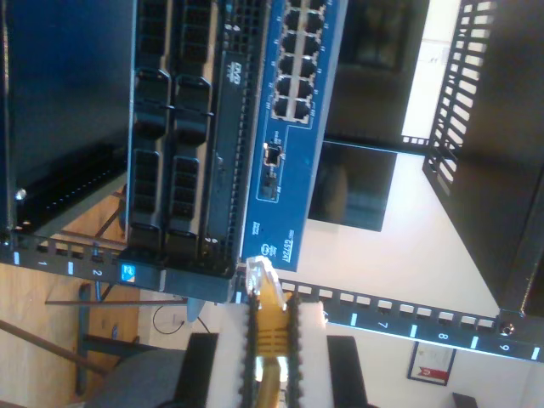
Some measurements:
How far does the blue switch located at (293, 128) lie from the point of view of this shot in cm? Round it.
36 centimetres

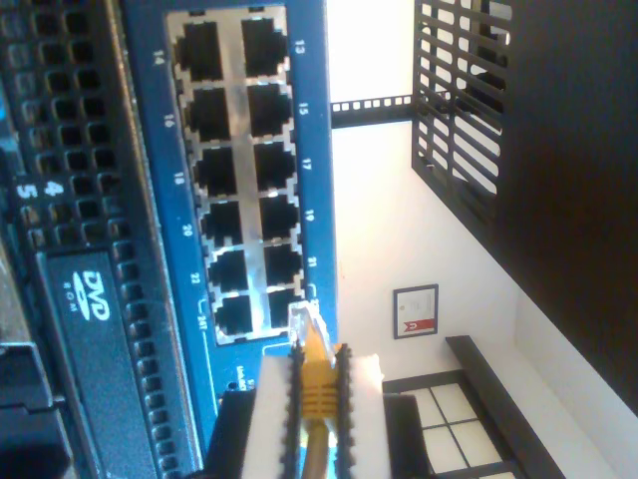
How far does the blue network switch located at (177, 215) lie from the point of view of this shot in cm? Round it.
15 centimetres

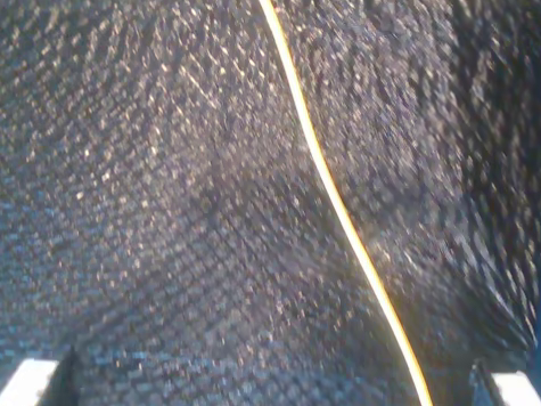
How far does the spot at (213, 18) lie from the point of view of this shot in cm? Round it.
42 centimetres

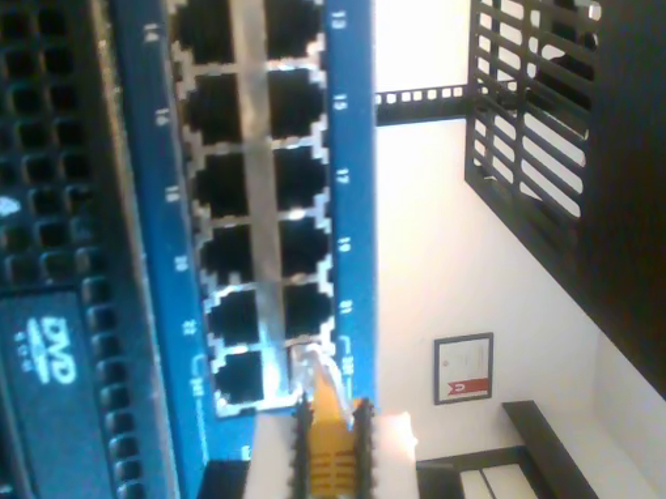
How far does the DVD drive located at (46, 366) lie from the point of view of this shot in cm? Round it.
14 centimetres

